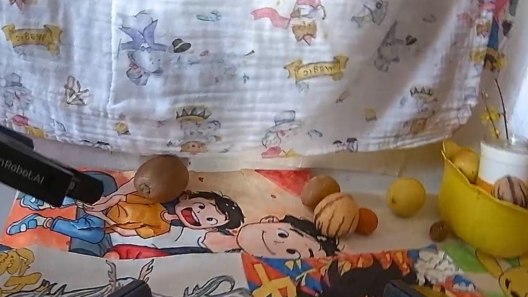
**Question:** Could you tell me the width of the small dark round fruit at (160, 179)? Tell me briefly.
**Answer:** roughly 6 centimeters

**Question:** how far between the yellow bowl at (497, 226) and the small dark round fruit at (160, 179)
Tell me briefly.
**Answer:** Estimated: 41 centimeters.

